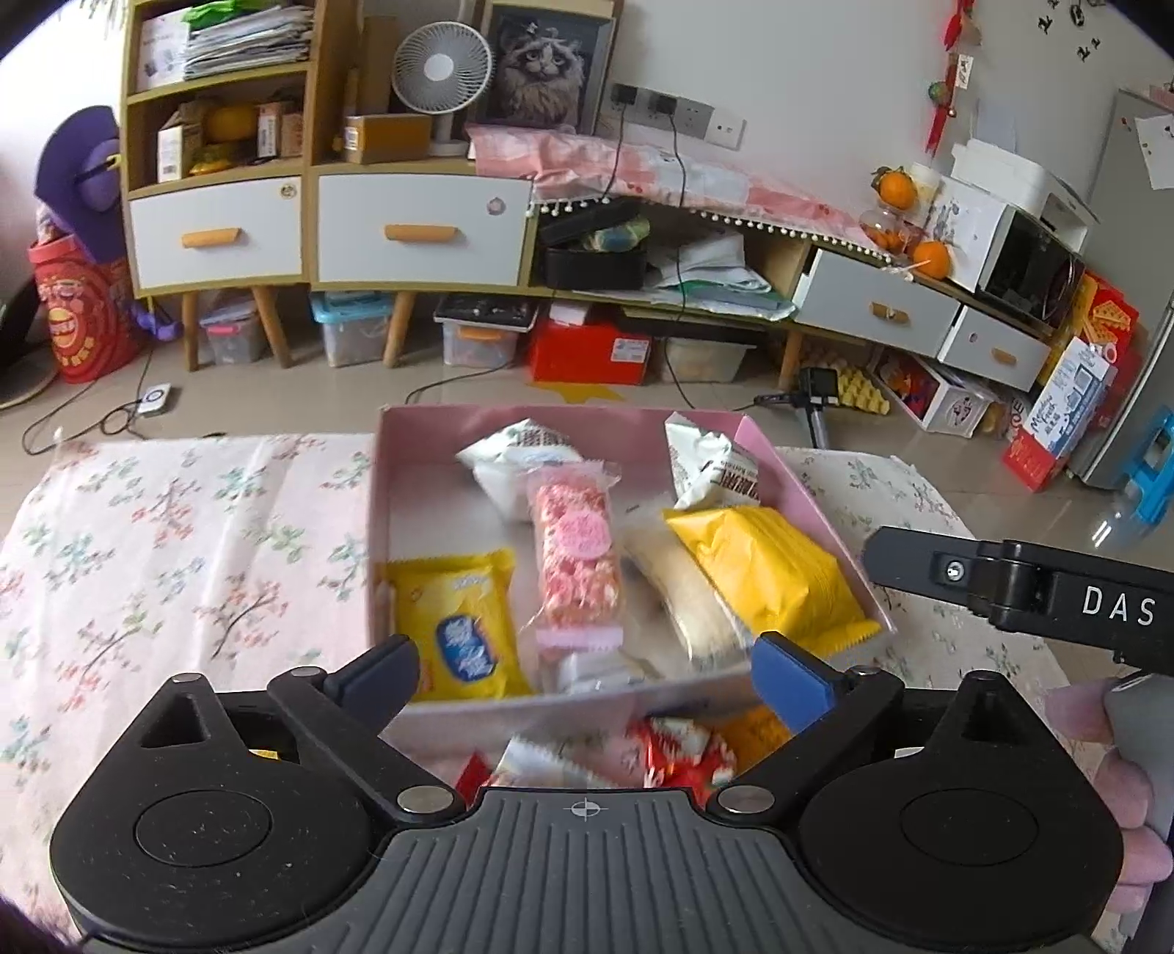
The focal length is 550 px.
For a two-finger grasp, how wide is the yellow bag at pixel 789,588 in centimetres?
approx. 5.1 centimetres

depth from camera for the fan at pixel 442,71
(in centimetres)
approx. 70.5 centimetres

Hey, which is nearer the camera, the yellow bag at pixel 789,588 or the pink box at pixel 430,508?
the yellow bag

